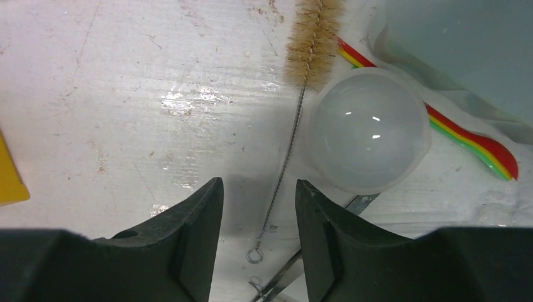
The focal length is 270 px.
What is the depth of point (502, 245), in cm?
3.3
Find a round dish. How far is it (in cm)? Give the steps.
Pixel: (368, 129)
Endpoints: (326, 178), (407, 84)
Size in the image = √((407 - 326)² + (178 - 84)²) = 124 px
True size ≈ 6.4 cm
Depth = focal length · true size / size in the image = 270 · 6.4 / 124 = 13.9 cm
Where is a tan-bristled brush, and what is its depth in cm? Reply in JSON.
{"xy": [314, 38], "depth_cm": 15.4}
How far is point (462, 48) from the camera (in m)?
0.157
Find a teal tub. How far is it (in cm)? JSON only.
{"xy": [466, 44], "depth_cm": 15.7}
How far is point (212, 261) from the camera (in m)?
0.118
